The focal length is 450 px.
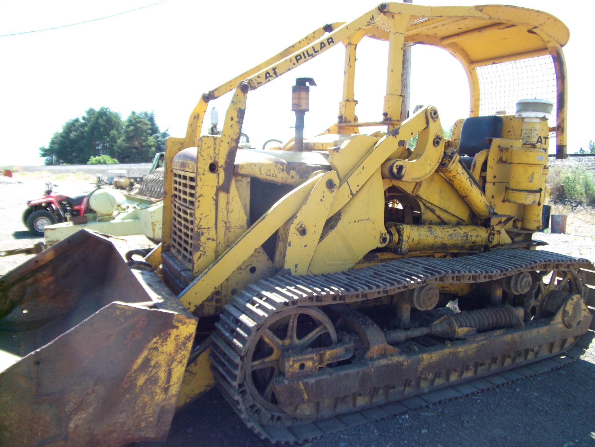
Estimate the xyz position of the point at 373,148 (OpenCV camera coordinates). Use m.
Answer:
(0.61, -0.61, 3.62)

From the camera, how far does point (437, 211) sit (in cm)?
423

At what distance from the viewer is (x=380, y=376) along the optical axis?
3.25 metres

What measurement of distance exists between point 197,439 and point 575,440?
8.98 feet

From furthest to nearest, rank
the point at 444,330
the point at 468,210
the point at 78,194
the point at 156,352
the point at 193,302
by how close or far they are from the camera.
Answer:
the point at 78,194
the point at 468,210
the point at 444,330
the point at 193,302
the point at 156,352

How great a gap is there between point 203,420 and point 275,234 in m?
1.48

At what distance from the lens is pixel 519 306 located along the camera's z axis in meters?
4.46

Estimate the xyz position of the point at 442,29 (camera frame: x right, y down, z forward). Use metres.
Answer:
(1.57, -2.11, 4.86)

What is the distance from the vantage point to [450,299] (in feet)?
14.9

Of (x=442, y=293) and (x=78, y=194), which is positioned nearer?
(x=442, y=293)

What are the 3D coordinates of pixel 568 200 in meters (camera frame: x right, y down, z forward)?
(8.36, -0.69, 13.77)

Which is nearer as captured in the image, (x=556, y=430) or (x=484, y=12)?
(x=556, y=430)

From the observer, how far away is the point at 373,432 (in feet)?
10.4

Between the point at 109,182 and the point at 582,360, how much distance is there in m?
13.8

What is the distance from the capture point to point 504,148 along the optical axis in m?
4.54

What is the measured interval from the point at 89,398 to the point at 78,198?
1012cm

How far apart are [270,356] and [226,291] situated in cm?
61

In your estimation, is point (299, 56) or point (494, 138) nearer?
point (299, 56)

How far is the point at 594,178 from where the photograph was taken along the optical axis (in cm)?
1477

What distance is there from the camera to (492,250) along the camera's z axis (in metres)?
4.51

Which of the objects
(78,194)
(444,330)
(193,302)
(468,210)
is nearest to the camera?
(193,302)

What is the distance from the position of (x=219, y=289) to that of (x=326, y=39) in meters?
2.16

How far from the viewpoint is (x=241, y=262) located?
3193mm
